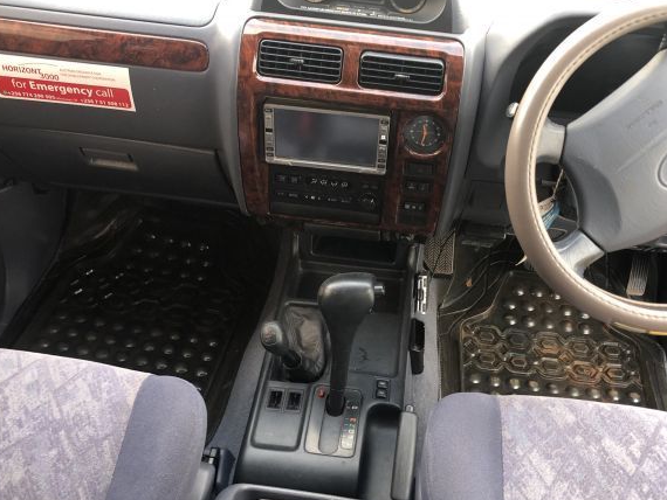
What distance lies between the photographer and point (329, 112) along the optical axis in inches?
51.7

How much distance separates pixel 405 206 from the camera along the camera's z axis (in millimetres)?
1460

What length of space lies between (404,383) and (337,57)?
789 millimetres

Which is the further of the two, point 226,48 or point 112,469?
point 226,48

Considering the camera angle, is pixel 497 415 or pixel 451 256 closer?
pixel 497 415

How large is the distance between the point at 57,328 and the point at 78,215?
41 centimetres

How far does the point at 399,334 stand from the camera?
171cm

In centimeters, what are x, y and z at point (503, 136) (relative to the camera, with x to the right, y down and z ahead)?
(34, -23, 131)

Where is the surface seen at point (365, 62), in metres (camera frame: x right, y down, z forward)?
(0.06, -0.35, 1.25)

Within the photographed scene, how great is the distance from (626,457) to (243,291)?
1273mm

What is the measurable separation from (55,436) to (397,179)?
0.81 metres

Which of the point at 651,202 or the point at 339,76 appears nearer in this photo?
the point at 651,202

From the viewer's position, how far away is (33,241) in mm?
2058

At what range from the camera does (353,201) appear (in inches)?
57.9

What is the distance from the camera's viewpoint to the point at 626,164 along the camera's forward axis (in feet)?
3.41

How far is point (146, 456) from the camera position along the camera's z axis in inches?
42.4

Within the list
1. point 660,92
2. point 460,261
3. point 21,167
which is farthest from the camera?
point 460,261

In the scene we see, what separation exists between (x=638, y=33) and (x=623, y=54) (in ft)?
0.17

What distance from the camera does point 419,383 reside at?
1824mm

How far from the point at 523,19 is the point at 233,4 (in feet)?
1.82

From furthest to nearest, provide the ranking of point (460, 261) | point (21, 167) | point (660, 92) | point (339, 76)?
point (460, 261) > point (21, 167) > point (339, 76) > point (660, 92)

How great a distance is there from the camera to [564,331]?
6.49 feet

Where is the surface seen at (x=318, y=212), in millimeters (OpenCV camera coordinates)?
(-32, -87, 1525)
